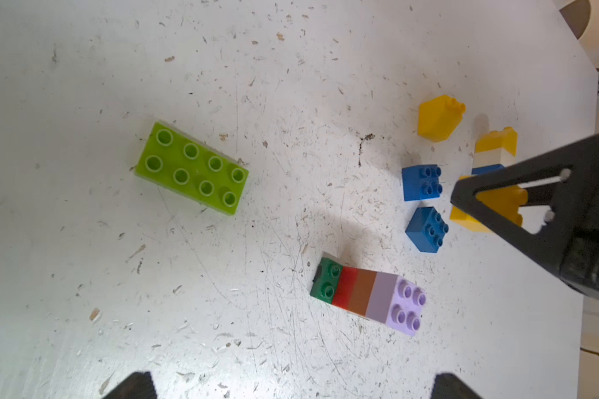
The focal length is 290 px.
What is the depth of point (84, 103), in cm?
16.1
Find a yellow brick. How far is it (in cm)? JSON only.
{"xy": [442, 111], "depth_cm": 28.4}
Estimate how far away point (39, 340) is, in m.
0.150
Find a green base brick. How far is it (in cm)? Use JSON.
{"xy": [178, 163], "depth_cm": 17.6}
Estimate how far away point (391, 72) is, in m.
0.285
